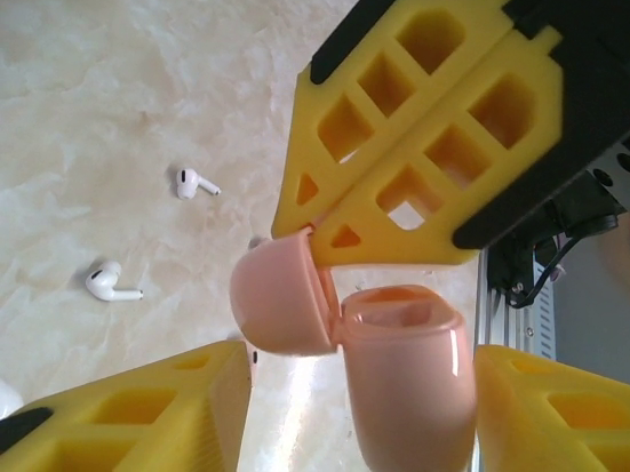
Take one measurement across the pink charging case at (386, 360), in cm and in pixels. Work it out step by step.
Real size ≈ 5.2 cm
Endpoints: (273, 241), (470, 449)
Size in the image = sqrt((470 - 273)^2 + (449 - 241)^2) = 286 px
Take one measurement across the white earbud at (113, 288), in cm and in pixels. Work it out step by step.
Real size ≈ 2.4 cm
Endpoints: (97, 269), (123, 300)
Size in the image = sqrt((123 - 97)^2 + (300 - 269)^2) = 40 px
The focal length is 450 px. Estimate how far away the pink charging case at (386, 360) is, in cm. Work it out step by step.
Depth = focal length * real size / size in the image = 450 * 5.2 / 286 = 8.2 cm
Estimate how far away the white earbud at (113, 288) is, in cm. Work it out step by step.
Depth = focal length * real size / size in the image = 450 * 2.4 / 40 = 27.0 cm
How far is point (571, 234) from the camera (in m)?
0.48
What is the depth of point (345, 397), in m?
0.34
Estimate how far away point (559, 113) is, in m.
0.07
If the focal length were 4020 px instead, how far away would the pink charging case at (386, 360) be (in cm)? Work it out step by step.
Depth = focal length * real size / size in the image = 4020 * 5.2 / 286 = 73.1 cm
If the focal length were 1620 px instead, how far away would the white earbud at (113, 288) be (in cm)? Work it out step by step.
Depth = focal length * real size / size in the image = 1620 * 2.4 / 40 = 97.2 cm
